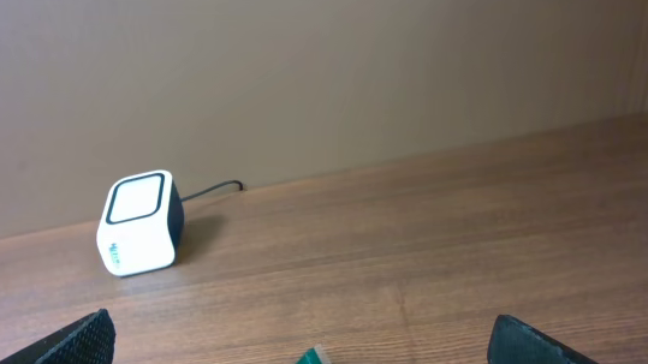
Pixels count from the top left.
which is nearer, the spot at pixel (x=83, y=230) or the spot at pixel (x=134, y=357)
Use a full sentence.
Of the spot at pixel (x=83, y=230) and the spot at pixel (x=134, y=357), nearest the camera position is the spot at pixel (x=134, y=357).
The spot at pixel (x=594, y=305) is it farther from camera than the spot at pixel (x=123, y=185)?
no
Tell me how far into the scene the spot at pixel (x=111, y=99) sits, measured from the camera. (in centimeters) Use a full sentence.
The spot at pixel (x=111, y=99) sits 55.6 cm from the camera.
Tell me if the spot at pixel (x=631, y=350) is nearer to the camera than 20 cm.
no
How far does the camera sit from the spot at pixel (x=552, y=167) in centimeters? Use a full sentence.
Measured from the camera, the spot at pixel (x=552, y=167) is 51.3 cm away.
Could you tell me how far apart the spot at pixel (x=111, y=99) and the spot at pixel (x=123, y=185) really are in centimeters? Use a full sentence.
From the spot at pixel (x=111, y=99) to the spot at pixel (x=123, y=185) it is 14.3 cm.
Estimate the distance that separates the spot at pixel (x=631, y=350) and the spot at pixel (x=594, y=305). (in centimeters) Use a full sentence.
The straight-line distance between the spot at pixel (x=631, y=350) and the spot at pixel (x=594, y=305) is 4.2 cm.
